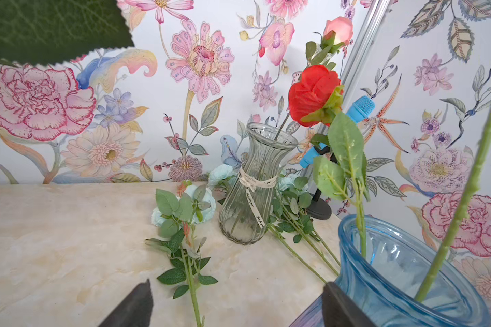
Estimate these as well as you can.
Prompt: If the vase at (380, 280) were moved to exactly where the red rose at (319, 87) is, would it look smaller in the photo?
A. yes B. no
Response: A

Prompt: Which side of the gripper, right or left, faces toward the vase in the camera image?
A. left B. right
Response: B

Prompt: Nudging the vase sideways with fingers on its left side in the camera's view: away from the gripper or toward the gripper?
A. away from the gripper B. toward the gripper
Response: A

